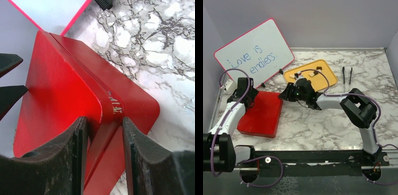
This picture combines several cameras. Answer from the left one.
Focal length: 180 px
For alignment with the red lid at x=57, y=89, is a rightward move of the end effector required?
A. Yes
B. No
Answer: B.
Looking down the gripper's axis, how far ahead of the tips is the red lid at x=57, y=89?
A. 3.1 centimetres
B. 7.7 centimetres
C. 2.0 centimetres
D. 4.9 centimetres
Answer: D.
